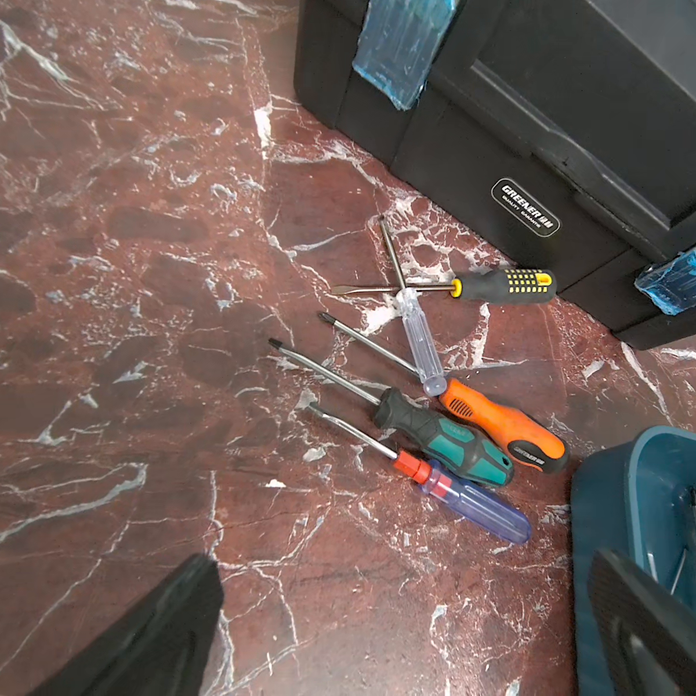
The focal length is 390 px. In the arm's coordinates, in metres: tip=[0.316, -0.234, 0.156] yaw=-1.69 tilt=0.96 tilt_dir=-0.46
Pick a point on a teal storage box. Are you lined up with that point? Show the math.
Teal storage box: at (631, 508)
Spot straight below the gripper: (291, 545)
Error right in the picture ≈ 0.183 m
Error up in the picture ≈ 0.017 m
Picture right, in the arm's axes = (cos(yaw), sin(yaw)) = (cos(-1.69), sin(-1.69)) = (-0.119, -0.993)
Picture up, in the arm's axes = (-sin(yaw), cos(yaw)) = (0.993, -0.119)
Move = error right · picture right + error up · picture up = 0.183 · (-0.119, -0.993) + 0.017 · (0.993, -0.119) = (-0.005, -0.184) m
Target = tip + move = (0.316, -0.234) + (-0.005, -0.184) = (0.311, -0.418) m
Length of the move = √((-0.005)² + (-0.184)²) = 0.184 m
Lined up (within 0.02 m)? 0.184 ≥ 0.02, so no
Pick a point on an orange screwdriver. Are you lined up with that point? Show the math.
Orange screwdriver: at (530, 445)
Spot straight below the gripper: (291, 545)
Error right in the picture ≈ 0.147 m
Error up in the picture ≈ 0.056 m
Picture right, in the arm's axes = (cos(yaw), sin(yaw)) = (cos(-1.69), sin(-1.69)) = (-0.119, -0.993)
Picture up, in the arm's axes = (-sin(yaw), cos(yaw)) = (0.993, -0.119)
Move = error right · picture right + error up · picture up = 0.147 · (-0.119, -0.993) + 0.056 · (0.993, -0.119) = (0.038, -0.153) m
Target = tip + move = (0.316, -0.234) + (0.038, -0.153) = (0.354, -0.387) m
Length of the move = √(0.038² + (-0.153)²) = 0.158 m
Lined up (within 0.02 m)? 0.158 ≥ 0.02, so no
